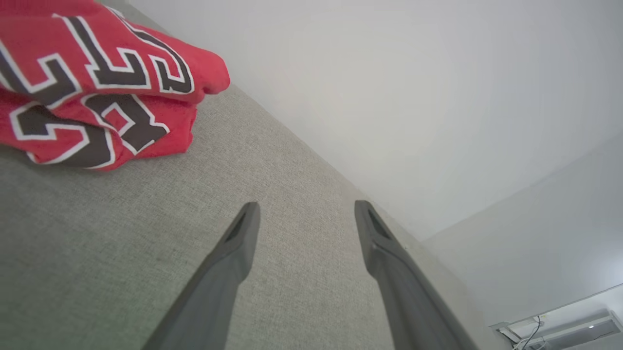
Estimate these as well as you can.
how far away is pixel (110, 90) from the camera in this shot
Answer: 0.118 m.
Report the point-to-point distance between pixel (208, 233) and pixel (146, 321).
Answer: 0.061 m.
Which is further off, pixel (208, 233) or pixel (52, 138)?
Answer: Pixel (208, 233).
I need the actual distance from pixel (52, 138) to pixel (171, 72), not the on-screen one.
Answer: 0.068 m.
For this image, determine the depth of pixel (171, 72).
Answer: 0.142 m.
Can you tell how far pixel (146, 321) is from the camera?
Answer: 0.122 m.
